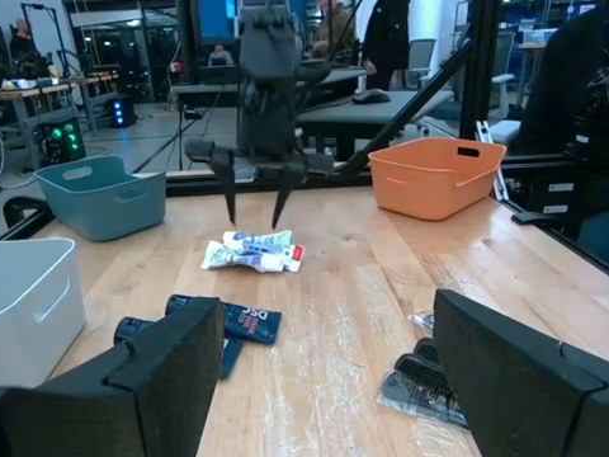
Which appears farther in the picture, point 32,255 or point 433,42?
point 433,42

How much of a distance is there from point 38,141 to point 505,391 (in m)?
4.452

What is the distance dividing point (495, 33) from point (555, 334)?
51.8 cm

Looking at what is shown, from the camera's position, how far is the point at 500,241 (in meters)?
0.524

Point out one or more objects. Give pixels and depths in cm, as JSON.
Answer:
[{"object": "tubes", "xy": [251, 260], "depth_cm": 47.3}]

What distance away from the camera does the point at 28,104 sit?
3730mm

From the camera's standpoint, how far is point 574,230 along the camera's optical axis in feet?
2.656

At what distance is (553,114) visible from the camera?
845 millimetres

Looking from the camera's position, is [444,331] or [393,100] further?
[393,100]

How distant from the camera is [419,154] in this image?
71.2cm

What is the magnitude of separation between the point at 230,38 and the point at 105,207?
835mm

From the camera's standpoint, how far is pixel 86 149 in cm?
378.6

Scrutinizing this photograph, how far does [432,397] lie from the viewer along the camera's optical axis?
290 mm

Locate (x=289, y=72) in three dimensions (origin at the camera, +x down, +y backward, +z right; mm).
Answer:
(-157, -416, -15)

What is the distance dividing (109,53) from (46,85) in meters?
0.831

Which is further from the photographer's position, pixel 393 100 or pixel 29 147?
pixel 29 147

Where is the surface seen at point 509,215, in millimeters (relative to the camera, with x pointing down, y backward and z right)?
(-19, -601, 294)

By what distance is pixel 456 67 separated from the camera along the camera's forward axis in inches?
26.96
